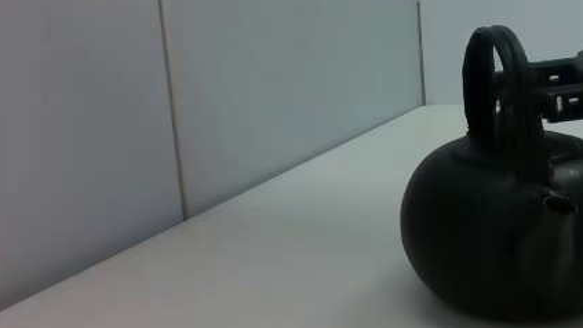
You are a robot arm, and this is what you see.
Need to know how long the handle at [513, 131] is before moving on. -> about 74 millimetres
How far does the teapot at [523, 226] lie from the point of view of this shot? -> about 423 millimetres
Checking: how far is the handle at [513, 131] from my camera right now? -> about 440 millimetres
